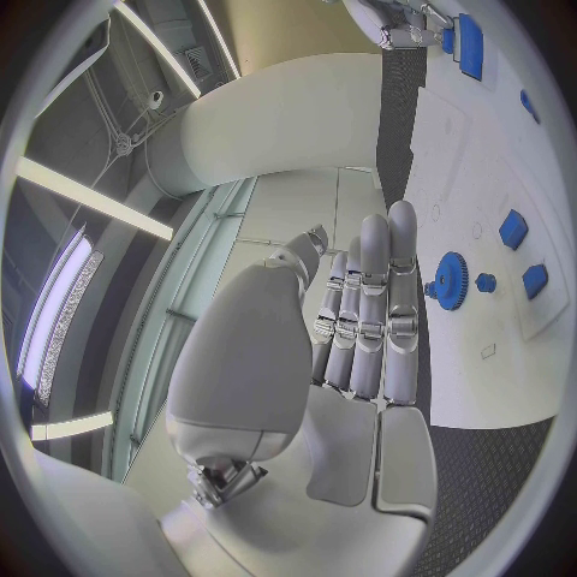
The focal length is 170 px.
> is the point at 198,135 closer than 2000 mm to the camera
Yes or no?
yes
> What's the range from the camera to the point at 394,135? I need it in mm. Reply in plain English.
From where the picture was taken, the point at 394,135 is about 337 mm away.
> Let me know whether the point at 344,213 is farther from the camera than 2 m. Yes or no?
no
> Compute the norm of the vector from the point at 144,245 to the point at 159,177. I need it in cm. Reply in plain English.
Taking depth into account, the point at 144,245 and the point at 159,177 are 65 cm apart.
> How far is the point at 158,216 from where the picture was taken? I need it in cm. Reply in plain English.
The range from the camera to the point at 158,216 is 137 cm.
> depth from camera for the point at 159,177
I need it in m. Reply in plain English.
The distance between the lens and the point at 159,177 is 1.31 m.
